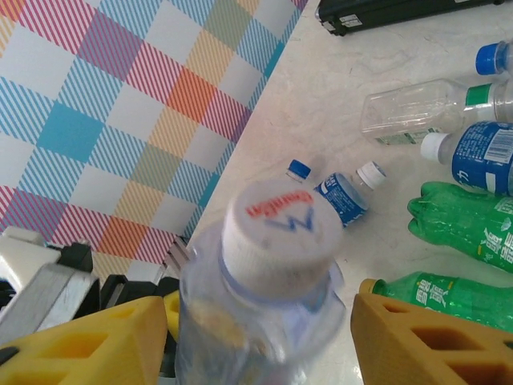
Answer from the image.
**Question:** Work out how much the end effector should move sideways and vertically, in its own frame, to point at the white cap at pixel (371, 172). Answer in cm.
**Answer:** The in-plane displacement from the gripper axis to the white cap at pixel (371, 172) amounts to 13.6 centimetres to the right and 6.8 centimetres down.

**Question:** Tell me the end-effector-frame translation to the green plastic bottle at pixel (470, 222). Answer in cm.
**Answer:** It's 18.3 centimetres to the right, 6.6 centimetres down and 16.0 centimetres forward in the gripper's frame.

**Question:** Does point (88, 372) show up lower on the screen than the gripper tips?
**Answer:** Yes.

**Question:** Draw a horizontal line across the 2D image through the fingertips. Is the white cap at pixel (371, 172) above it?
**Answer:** Yes.

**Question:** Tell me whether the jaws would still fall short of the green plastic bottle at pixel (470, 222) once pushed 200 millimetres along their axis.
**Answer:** No

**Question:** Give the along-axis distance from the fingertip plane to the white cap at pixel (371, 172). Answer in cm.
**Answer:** About 27.4 centimetres.

